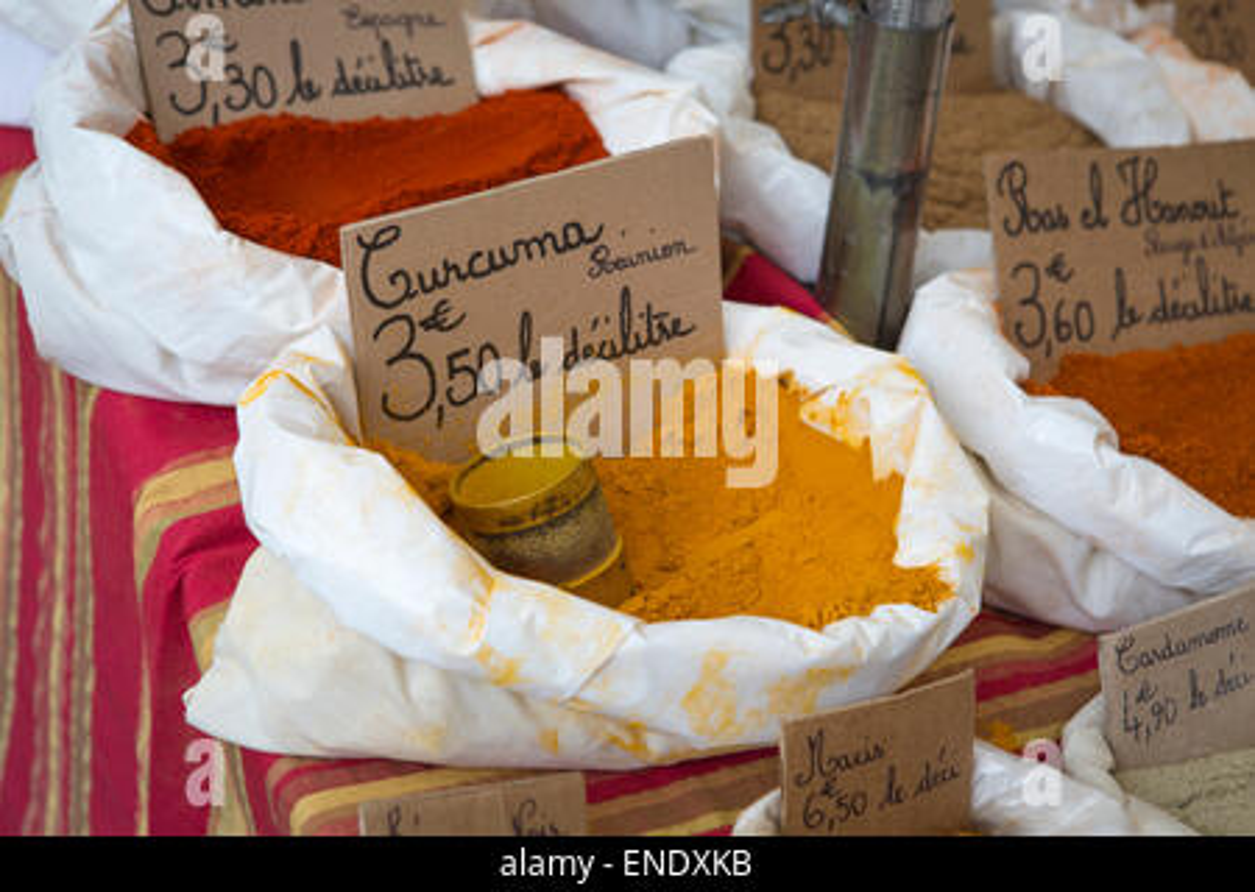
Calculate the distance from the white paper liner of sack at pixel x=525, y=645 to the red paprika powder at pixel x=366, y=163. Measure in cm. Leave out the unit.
46.6
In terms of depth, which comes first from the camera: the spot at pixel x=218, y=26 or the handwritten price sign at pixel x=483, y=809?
handwritten price sign at pixel x=483, y=809
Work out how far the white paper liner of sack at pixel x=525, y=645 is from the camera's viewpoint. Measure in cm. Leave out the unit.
85.1
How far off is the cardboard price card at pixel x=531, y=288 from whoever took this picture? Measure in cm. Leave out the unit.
101.8
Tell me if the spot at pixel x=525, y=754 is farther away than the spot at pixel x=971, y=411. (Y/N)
N.
